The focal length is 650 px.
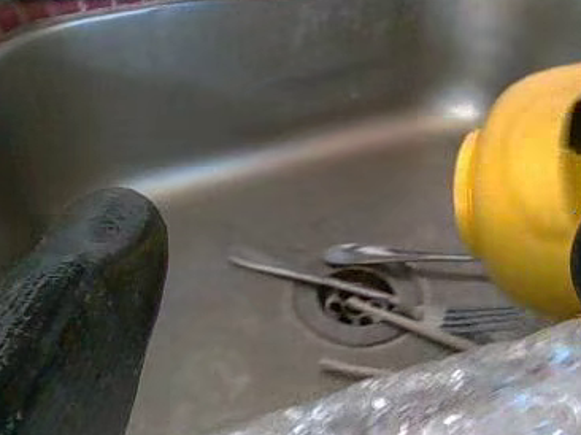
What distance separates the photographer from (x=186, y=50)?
0.421 metres

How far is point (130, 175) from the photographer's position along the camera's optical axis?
0.455 metres

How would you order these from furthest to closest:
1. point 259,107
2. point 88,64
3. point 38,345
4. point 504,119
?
point 259,107, point 88,64, point 504,119, point 38,345

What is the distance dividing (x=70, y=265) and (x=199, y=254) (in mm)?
363

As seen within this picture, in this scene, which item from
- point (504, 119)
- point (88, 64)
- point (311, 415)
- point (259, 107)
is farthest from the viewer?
point (259, 107)

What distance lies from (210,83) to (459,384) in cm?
33.5

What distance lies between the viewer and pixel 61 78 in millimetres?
395

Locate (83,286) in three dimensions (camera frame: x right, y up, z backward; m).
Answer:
(-0.024, -0.008, -0.074)

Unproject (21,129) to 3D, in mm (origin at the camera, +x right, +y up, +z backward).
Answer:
(-159, 53, -382)

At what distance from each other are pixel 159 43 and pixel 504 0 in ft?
0.821

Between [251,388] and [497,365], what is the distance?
0.231m

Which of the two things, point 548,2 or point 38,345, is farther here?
point 548,2

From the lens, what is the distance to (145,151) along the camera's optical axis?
454 mm

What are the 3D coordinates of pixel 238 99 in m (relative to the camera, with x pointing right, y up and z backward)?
(-0.037, 0.086, -0.459)

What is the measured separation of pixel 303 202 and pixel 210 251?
0.081m

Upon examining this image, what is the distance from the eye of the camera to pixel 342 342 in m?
0.387

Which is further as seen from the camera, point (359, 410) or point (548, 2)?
point (548, 2)

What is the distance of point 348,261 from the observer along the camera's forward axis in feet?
1.416

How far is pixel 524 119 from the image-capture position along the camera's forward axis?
0.709 ft

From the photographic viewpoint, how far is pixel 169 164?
46.7 centimetres

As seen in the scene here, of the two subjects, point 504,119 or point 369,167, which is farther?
point 369,167

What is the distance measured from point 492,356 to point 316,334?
242mm

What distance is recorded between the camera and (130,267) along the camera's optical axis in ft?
0.281
